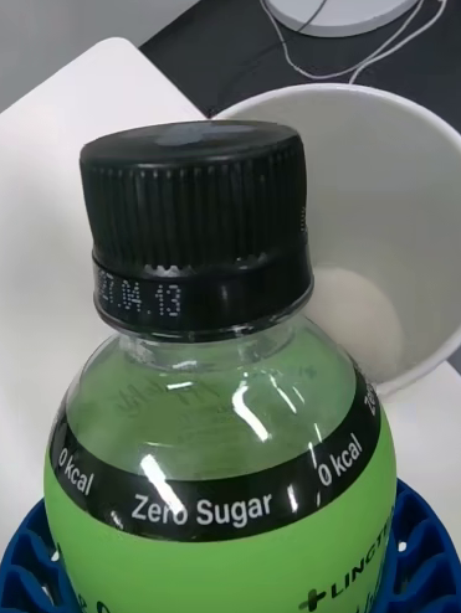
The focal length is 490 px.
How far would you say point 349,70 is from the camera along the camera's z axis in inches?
60.01

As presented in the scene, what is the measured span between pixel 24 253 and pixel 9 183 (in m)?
0.122

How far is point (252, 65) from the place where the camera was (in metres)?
1.618

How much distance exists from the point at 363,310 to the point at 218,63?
145.9 cm

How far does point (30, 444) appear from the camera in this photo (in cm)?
52.2

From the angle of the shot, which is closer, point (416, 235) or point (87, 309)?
point (416, 235)

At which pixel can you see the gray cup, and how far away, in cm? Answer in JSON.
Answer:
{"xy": [438, 216], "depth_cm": 32.7}

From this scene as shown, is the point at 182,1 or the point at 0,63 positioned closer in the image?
the point at 0,63

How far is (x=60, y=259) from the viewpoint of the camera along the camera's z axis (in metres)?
0.601

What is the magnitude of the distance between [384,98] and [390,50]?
145.0cm

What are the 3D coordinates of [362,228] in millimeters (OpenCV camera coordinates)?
(112, -66, 416)

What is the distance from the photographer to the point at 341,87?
0.310 metres

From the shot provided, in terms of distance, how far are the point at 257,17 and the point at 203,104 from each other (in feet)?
1.347

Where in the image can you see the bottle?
(219, 464)

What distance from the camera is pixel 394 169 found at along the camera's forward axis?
0.338 meters

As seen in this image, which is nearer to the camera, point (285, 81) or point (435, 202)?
point (435, 202)

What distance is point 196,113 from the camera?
63.2 centimetres

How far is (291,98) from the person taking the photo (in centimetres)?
31.8

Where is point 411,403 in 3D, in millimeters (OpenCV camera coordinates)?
(168, 91, 452)
